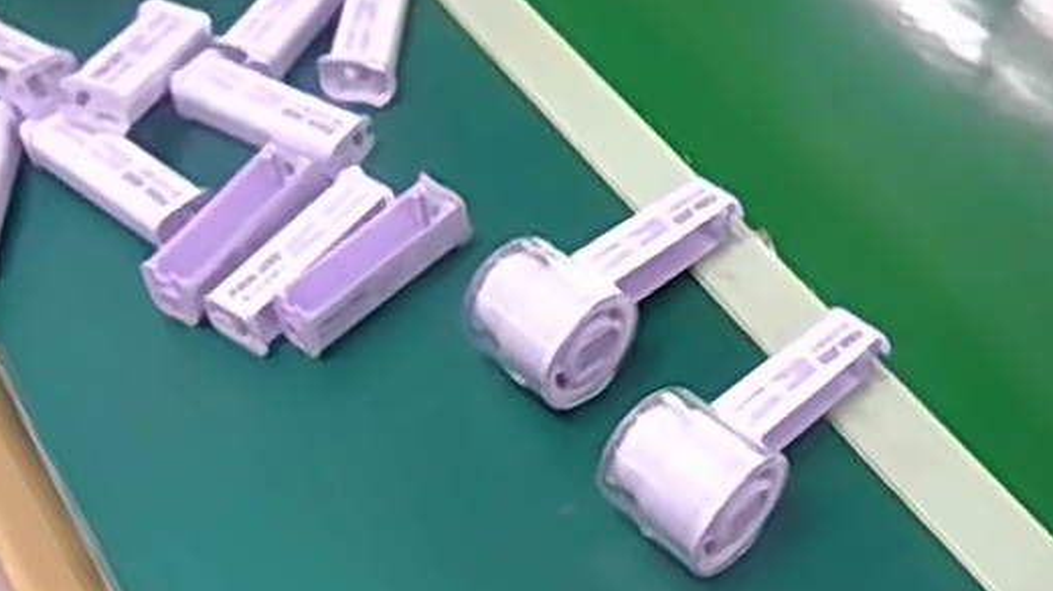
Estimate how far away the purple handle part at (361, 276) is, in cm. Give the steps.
Edge pixels: (287, 338), (459, 195)
Real size parallel to the image plane ≈ 10.5 cm
Size in pixels = √((459 - 287)² + (338 - 195)²) = 224 px
Focal length ≈ 1340 px
Depth = focal length × real size / size in pixels = 1340 × 10.5 / 224 = 62.8 cm
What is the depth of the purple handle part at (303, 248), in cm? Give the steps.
Edge pixels: (362, 168), (225, 337)
Real size parallel to the image plane ≈ 10.5 cm
Size in pixels = √((362 - 225)² + (337 - 168)²) = 218 px
Depth = focal length × real size / size in pixels = 1340 × 10.5 / 218 = 64.5 cm
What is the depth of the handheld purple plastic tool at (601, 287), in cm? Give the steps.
Edge pixels: (703, 178), (527, 391)
Real size parallel to the image plane ≈ 13.1 cm
Size in pixels = √((703 - 527)² + (391 - 178)²) = 276 px
Depth = focal length × real size / size in pixels = 1340 × 13.1 / 276 = 63.6 cm
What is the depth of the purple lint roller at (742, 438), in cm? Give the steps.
Edge pixels: (838, 307), (664, 551)
Real size parallel to the image plane ≈ 13.0 cm
Size in pixels = √((838 - 664)² + (551 - 307)²) = 300 px
Depth = focal length × real size / size in pixels = 1340 × 13.0 / 300 = 58.1 cm
